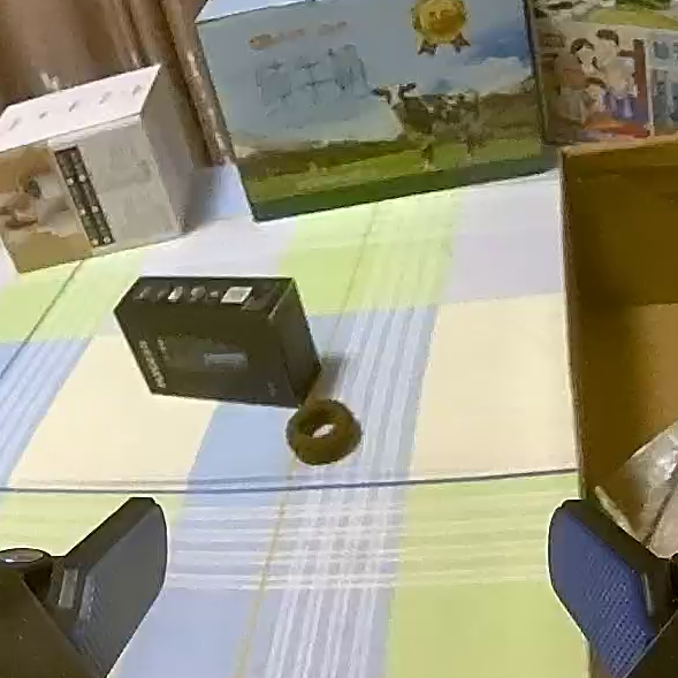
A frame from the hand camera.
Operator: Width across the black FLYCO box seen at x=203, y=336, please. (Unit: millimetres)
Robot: Looks like 87 mm.
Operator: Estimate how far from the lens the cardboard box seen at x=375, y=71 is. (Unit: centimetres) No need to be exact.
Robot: The camera is 72 cm from the cardboard box seen at x=375, y=71.
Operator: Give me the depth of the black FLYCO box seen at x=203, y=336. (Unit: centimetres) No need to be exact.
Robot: Roughly 58 cm.
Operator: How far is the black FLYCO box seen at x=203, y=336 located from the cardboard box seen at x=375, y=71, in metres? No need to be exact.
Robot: I'd say 0.29 m.
